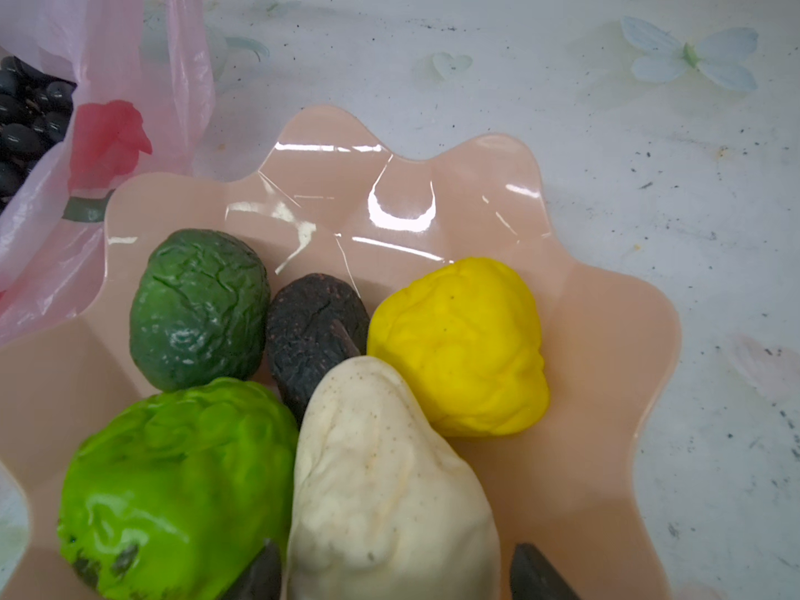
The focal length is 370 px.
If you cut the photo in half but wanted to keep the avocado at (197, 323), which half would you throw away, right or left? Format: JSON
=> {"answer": "right"}
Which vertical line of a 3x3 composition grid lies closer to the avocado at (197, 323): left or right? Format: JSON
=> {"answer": "left"}
